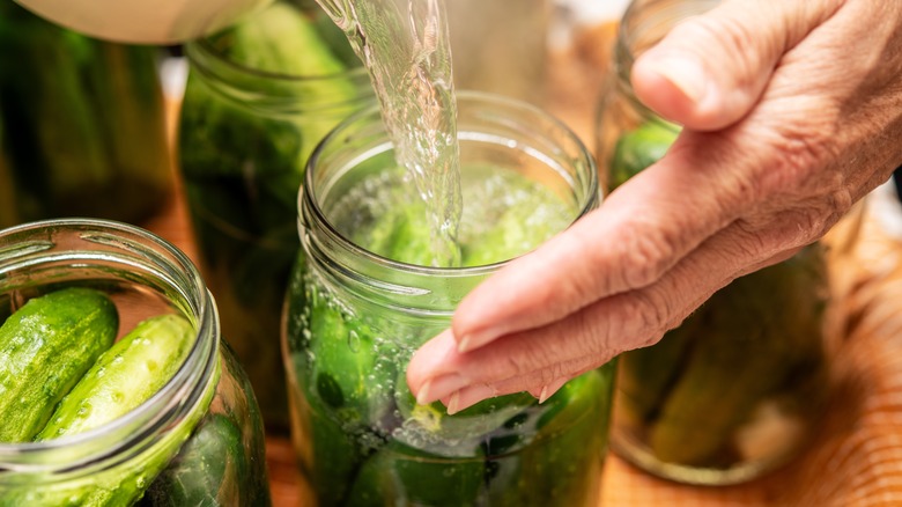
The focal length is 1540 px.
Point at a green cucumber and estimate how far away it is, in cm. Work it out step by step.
Pixel: (124, 376)
Edges: (36, 439), (190, 323)
Apparent size = √((190 − 36)² + (439 − 323)²) = 193 px
Actual size ≈ 4.9 cm
Distance from the camera = focal length × actual size / apparent size = 1540 × 4.9 / 193 = 39.1 cm
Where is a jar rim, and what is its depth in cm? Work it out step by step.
Pixel: (420, 269)
Edges: (300, 215), (593, 158)
Apparent size = √((593 − 300)² + (215 − 158)²) = 298 px
Actual size ≈ 8.3 cm
Distance from the camera = focal length × actual size / apparent size = 1540 × 8.3 / 298 = 42.9 cm
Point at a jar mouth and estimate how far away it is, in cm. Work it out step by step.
Pixel: (375, 147)
Edges: (305, 251), (576, 136)
Apparent size = √((576 − 305)² + (251 − 136)²) = 294 px
Actual size ≈ 8.8 cm
Distance from the camera = focal length × actual size / apparent size = 1540 × 8.8 / 294 = 46.1 cm
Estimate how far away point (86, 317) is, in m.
0.41
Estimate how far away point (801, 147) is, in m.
0.36
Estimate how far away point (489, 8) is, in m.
0.62
